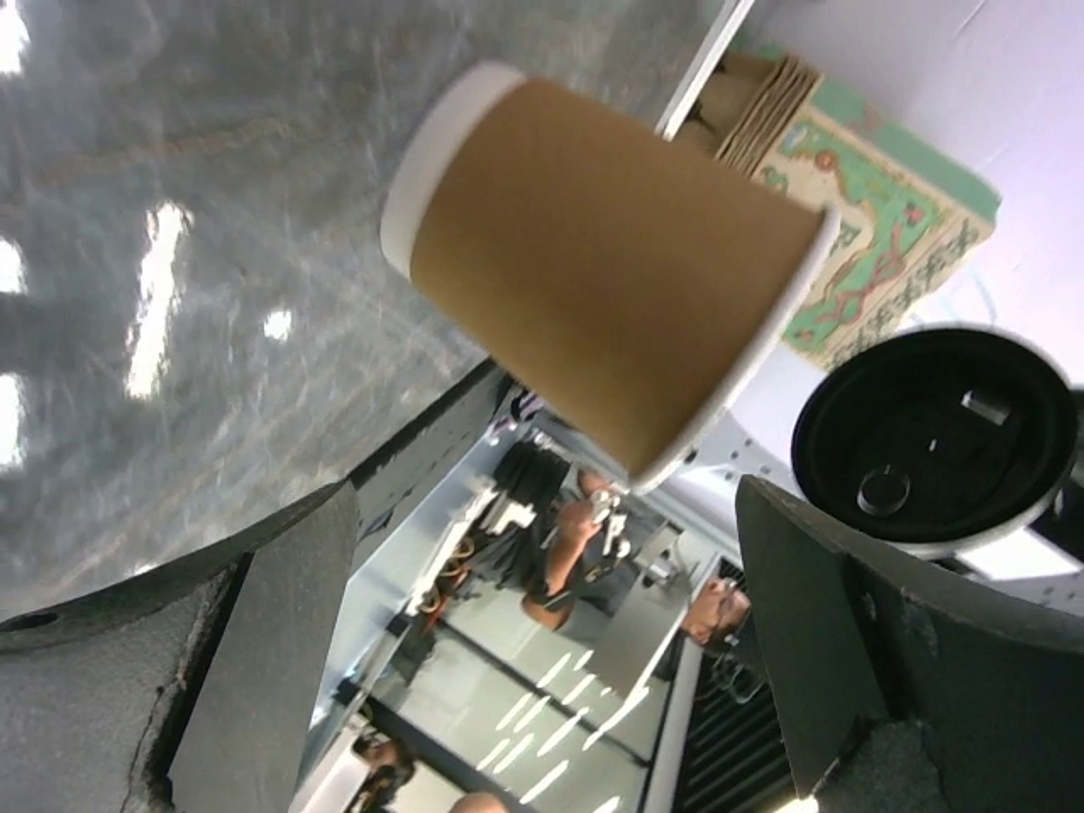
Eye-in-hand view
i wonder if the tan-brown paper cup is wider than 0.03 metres Yes
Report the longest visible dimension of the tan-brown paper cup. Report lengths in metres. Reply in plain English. It's 0.094 metres long.
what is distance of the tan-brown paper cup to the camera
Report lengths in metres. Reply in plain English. I'd say 0.141 metres.
